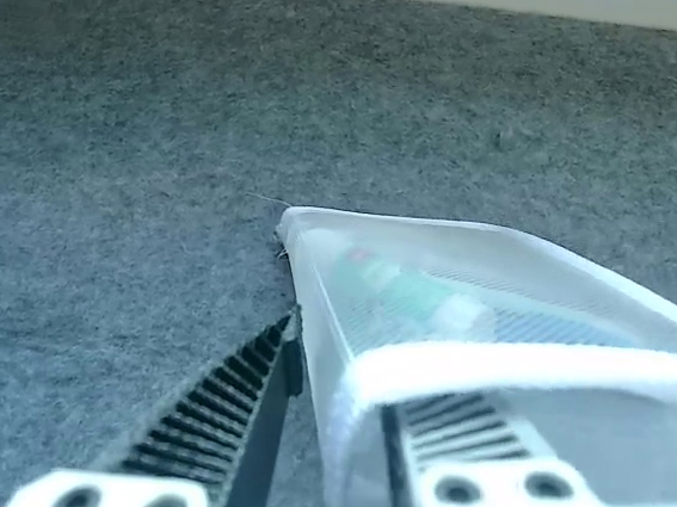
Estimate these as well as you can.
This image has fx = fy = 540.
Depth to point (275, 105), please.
It's roughly 12.6 inches from the lens.
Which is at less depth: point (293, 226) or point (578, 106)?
Point (293, 226) is closest.
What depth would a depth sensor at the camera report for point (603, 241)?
Depth: 11.5 inches.
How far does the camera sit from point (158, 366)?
Approximately 10.3 inches.
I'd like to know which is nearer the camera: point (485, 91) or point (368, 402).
Point (368, 402) is the nearer one.
